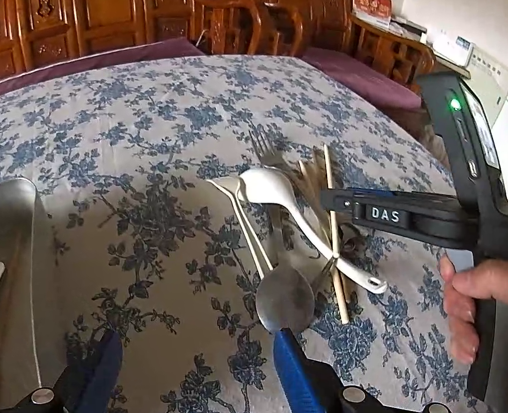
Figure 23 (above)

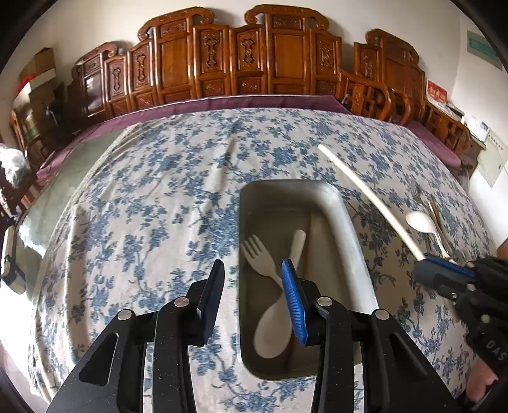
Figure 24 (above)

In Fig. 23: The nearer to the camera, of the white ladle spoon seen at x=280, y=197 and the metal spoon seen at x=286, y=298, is the metal spoon.
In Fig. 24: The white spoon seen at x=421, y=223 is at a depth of 236 millimeters.
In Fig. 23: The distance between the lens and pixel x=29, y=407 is 51 millimeters.
